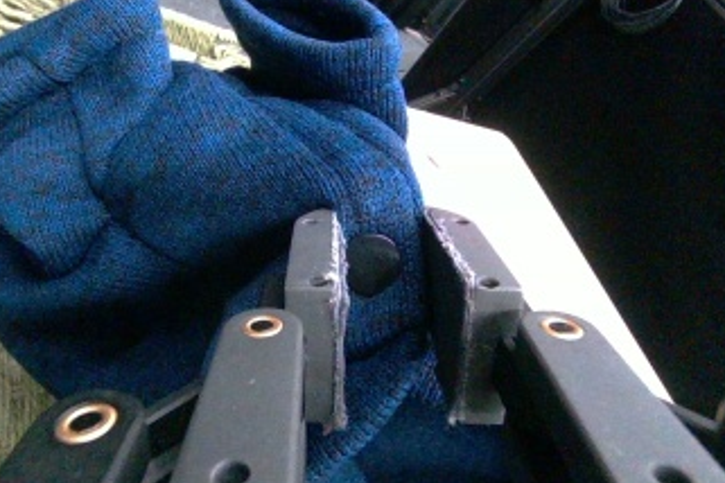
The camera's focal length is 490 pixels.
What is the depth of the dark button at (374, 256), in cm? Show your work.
True size ≈ 1.3 cm
Opposite edges: (374, 235), (374, 294)
Apparent size = 294 - 235 = 59 px
Depth = focal length · true size / apparent size = 490 · 1.3 / 59 = 10.8 cm
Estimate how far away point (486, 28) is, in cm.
159.5
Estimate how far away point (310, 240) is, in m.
0.091
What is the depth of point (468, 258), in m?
0.088
